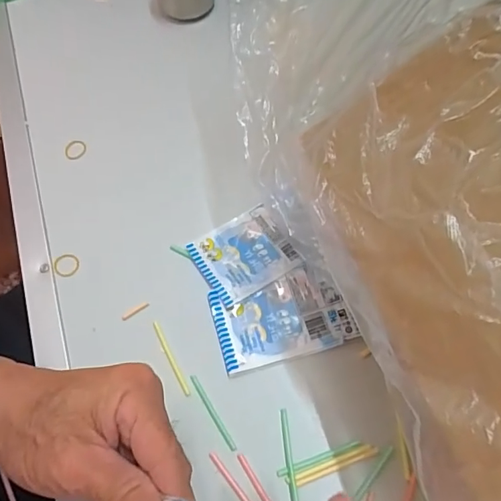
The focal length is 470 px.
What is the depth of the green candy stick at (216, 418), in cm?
33.1
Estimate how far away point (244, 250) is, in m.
0.38
